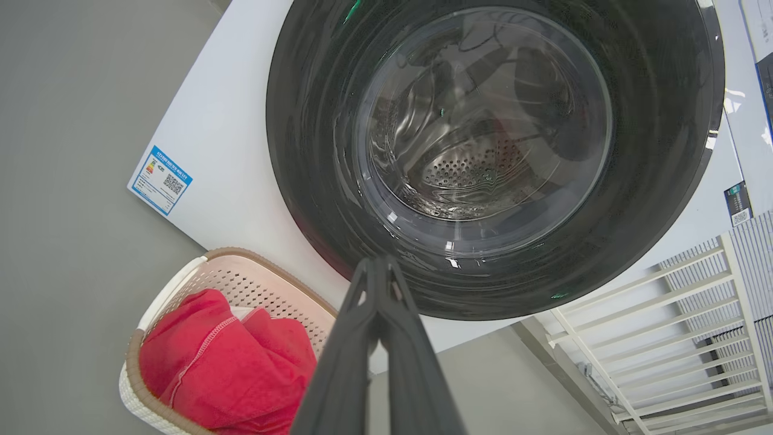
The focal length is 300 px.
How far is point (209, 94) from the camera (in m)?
0.345
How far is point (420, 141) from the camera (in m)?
0.383
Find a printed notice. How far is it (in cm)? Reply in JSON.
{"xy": [162, 182], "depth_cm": 42.3}
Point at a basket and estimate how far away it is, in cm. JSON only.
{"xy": [232, 270], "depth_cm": 40.7}
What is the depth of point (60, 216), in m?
0.366
